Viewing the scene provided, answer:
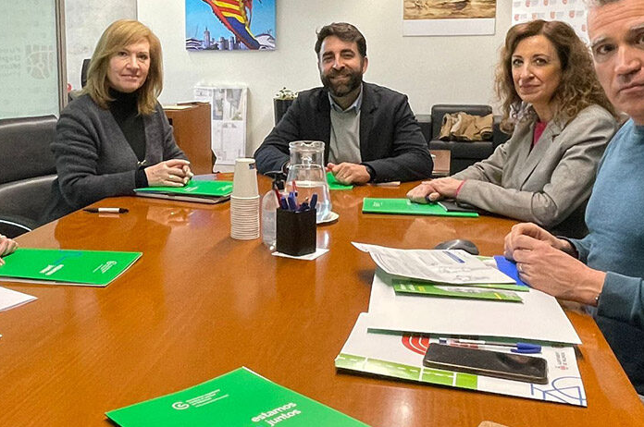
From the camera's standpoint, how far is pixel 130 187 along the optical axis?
2.52 metres

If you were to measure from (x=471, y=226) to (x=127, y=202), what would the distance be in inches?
42.8

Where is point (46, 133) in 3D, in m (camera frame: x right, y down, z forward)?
(-1.09, -0.32, 2.84)

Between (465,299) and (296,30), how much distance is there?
6.59 meters

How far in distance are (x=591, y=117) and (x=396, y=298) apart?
1.20 metres

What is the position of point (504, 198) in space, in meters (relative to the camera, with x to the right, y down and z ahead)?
(0.53, -0.05, 2.25)

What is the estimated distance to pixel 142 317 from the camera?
131 cm

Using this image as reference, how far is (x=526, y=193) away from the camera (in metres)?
2.27

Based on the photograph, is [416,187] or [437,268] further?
[416,187]

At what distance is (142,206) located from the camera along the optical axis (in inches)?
92.0

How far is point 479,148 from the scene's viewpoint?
669 centimetres

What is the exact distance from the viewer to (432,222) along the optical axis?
7.13ft

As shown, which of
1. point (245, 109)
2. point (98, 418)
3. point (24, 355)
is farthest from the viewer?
point (245, 109)

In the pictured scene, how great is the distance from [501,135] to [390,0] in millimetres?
1859

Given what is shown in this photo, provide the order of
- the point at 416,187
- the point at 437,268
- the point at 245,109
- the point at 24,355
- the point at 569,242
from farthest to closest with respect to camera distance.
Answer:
the point at 245,109 → the point at 416,187 → the point at 569,242 → the point at 437,268 → the point at 24,355

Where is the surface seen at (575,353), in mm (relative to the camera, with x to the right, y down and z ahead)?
(388, 216, 1212)

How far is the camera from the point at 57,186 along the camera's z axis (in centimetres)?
267

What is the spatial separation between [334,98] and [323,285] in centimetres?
177

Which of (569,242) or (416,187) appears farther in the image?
(416,187)

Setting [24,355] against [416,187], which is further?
[416,187]

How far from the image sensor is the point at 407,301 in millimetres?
1391

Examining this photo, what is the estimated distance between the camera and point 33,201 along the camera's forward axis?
2.75 m

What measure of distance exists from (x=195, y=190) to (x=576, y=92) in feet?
4.12
